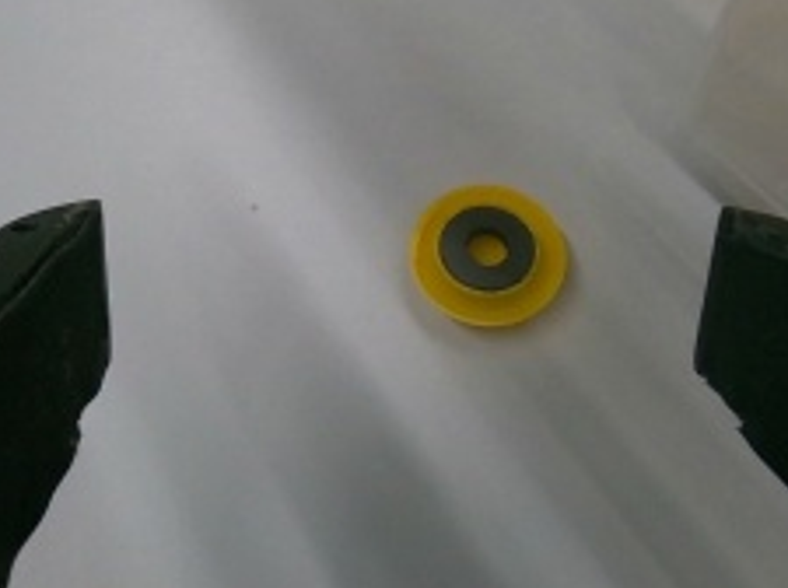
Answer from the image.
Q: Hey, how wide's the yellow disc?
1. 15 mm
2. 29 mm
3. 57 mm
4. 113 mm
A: 2
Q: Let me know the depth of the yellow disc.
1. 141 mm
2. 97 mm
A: 1
